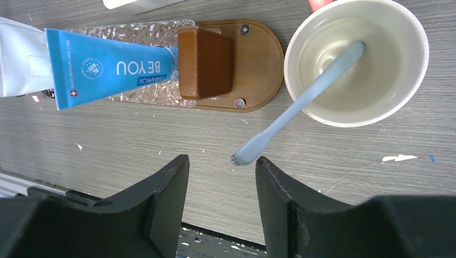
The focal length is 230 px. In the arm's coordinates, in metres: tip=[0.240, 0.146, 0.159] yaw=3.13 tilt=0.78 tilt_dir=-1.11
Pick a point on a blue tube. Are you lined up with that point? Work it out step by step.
Blue tube: pixel (101, 67)
Spot straight below the gripper: (272, 124)
Error right in the picture: about -0.078 m
Error up in the picture: about 0.059 m
Picture right, in the arm's axes = (cos(yaw), sin(yaw)) = (cos(3.13), sin(3.13)) = (-1.000, 0.012)
Picture up, in the arm's axes = (-sin(yaw), cos(yaw)) = (-0.012, -1.000)
Move = error right * picture right + error up * picture up = -0.078 * (-1.000, 0.012) + 0.059 * (-0.012, -1.000) = (0.077, -0.060) m
New position = tip + move = (0.240, 0.146) + (0.077, -0.060) = (0.317, 0.086) m
Length of the move = sqrt(0.077^2 + (-0.060)^2) = 0.098 m
Lined up (within 0.02 m)? 0.098 >= 0.02, so no
